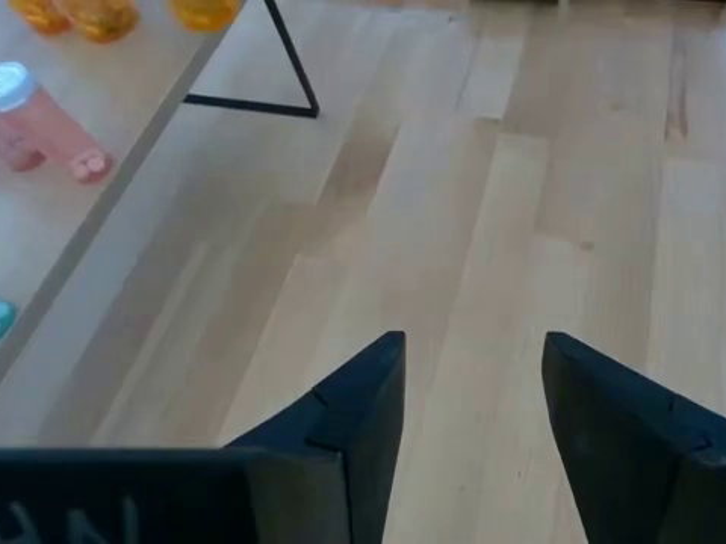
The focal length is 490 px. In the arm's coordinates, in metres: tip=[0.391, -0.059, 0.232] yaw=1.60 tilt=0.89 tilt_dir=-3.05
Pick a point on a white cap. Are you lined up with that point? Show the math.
White cap: at (3, 88)
Where the gripper would land, going straight down: (473, 494)
Offset right in the image ≈ -0.206 m
Offset up in the image ≈ 0.146 m
Image right, in the arm's axes = (cos(yaw), sin(yaw)) = (cos(1.60), sin(1.60)) = (-0.029, 1.000)
Image up, in the arm's axes = (-sin(yaw), cos(yaw)) = (-1.000, -0.029)
Move = offset right × image right + offset up × image up = -0.206 × (-0.029, 1.000) + 0.146 × (-1.000, -0.029) = (-0.140, -0.210) m
New position = tip + move = (0.391, -0.059) + (-0.140, -0.210) = (0.251, -0.269) m
Length of the move = √((-0.140)² + (-0.210)²) = 0.252 m
Lined up (within 0.02 m)? 0.252 ≥ 0.02, so no
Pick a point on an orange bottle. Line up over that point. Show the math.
Orange bottle: at (100, 29)
Where the gripper would land, going straight down: (473, 494)
Offset right in the image ≈ -0.234 m
Offset up in the image ≈ 0.266 m
Image right, in the arm's axes = (cos(yaw), sin(yaw)) = (cos(1.60), sin(1.60)) = (-0.029, 1.000)
Image up, in the arm's axes = (-sin(yaw), cos(yaw)) = (-1.000, -0.029)
Move = offset right × image right + offset up × image up = -0.234 × (-0.029, 1.000) + 0.266 × (-1.000, -0.029) = (-0.259, -0.242) m
New position = tip + move = (0.391, -0.059) + (-0.259, -0.242) = (0.132, -0.301) m
Length of the move = √((-0.259)² + (-0.242)²) = 0.354 m
Lined up before moving (within 0.02 m)? 0.354 ≥ 0.02, so no
